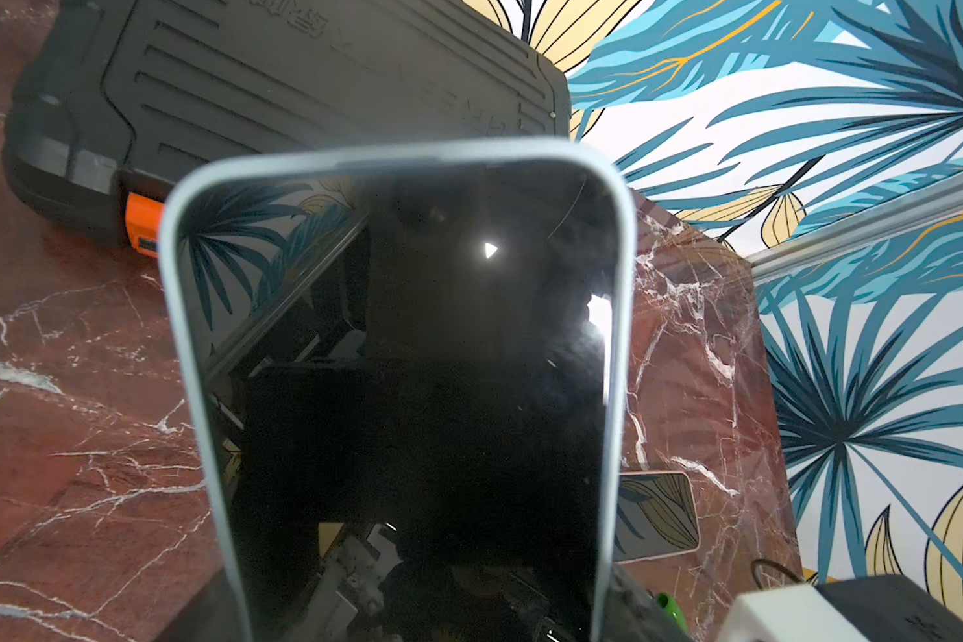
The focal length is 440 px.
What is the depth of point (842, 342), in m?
0.626
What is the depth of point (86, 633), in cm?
22.1
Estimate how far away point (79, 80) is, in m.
0.211
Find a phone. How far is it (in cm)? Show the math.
Location: (337, 337)
Edge pixels: (207, 481), (624, 399)
Size in pixels = sqrt((624 - 207)**2 + (481 - 399)**2) = 425 px
Real size ~ 7.5 cm
Depth = focal length * real size / size in pixels = 440 * 7.5 / 425 = 7.8 cm
